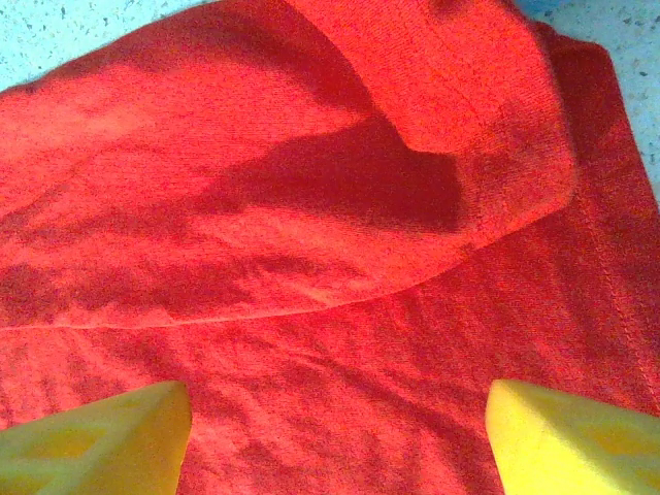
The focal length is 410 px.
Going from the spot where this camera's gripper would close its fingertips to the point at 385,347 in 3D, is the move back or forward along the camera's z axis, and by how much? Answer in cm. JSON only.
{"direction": "forward", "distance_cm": 5.4}

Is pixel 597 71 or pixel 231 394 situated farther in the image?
pixel 231 394

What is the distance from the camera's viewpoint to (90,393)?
0.666 ft

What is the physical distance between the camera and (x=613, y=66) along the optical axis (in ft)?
0.39

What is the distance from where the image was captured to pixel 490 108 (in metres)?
0.09

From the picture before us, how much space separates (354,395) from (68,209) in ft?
0.53

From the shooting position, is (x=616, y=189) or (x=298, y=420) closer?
(x=616, y=189)

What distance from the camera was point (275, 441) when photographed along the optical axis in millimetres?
165

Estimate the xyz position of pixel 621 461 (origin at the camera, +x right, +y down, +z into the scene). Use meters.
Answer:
(0.042, 0.031, 0.058)

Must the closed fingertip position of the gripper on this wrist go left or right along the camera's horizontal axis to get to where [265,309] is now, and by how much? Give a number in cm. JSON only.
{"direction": "left", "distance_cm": 2.7}

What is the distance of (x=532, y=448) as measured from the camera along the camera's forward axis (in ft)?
0.24

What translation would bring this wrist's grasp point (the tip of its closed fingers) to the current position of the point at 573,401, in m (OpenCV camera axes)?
(0.045, -0.006, -0.016)

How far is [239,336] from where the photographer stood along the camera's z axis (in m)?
0.17

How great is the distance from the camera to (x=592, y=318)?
0.404 feet

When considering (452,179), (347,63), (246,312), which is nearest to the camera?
(452,179)

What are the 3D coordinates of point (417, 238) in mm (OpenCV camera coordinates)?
(24, -4, 113)

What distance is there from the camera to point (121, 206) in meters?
0.18

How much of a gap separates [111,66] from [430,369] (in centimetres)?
16.6

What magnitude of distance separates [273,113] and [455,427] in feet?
0.42

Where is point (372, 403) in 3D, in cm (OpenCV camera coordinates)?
(1.5, 5.7, 15.0)

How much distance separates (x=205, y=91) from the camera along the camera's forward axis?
148mm

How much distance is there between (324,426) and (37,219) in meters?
0.17

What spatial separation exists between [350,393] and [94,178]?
15.1 centimetres

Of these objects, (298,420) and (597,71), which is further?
(298,420)

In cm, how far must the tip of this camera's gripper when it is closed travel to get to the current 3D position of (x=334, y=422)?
7.0

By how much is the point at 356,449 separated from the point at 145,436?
99 millimetres

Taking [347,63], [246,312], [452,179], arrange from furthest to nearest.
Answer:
[246,312] > [347,63] > [452,179]
